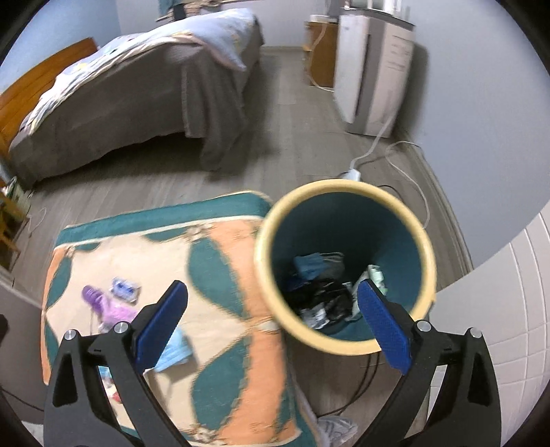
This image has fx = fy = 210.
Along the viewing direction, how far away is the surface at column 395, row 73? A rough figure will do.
About 23 inches.
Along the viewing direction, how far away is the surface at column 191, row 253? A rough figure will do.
About 12 inches.
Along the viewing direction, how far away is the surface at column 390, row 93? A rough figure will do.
About 26 inches.
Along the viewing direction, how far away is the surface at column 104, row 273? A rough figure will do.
About 11 inches.
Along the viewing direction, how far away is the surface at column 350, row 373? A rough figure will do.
About 15 inches.
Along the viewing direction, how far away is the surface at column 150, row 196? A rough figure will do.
About 27 inches.
